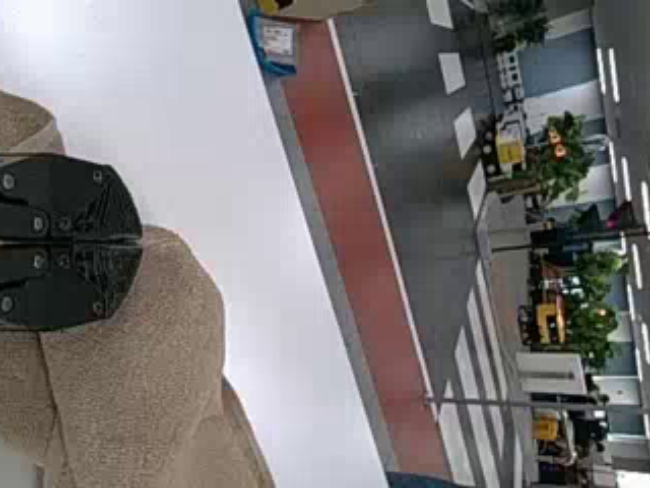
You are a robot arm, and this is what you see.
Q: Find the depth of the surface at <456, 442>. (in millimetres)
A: 4047 millimetres or so.
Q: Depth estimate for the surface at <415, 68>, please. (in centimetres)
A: Estimated at 480.7 centimetres.
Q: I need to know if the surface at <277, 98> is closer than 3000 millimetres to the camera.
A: Yes.
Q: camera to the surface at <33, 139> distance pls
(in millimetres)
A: Close to 205 millimetres.
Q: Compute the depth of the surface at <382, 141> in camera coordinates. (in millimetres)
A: It's about 3443 millimetres away.
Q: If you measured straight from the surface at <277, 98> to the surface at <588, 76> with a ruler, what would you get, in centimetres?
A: 1456.8 centimetres or so.
